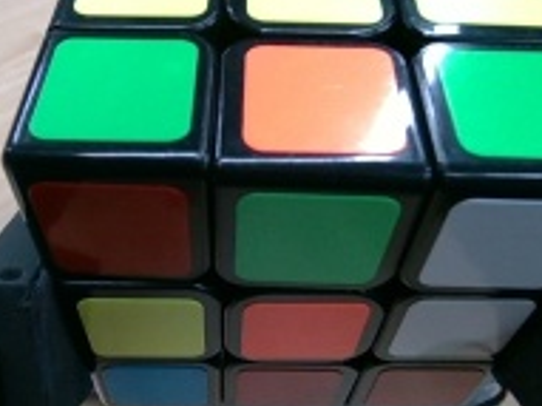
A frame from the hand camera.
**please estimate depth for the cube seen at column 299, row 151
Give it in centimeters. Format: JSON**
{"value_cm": 5.3}

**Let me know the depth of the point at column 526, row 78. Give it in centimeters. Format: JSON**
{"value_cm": 5.8}

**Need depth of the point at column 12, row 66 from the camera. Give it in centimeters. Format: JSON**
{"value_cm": 29.8}

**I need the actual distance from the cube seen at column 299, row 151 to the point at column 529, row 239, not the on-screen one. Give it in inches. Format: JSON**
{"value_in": 0.9}

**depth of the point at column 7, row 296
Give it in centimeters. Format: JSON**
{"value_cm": 6.8}

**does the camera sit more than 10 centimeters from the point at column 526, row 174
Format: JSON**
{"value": false}

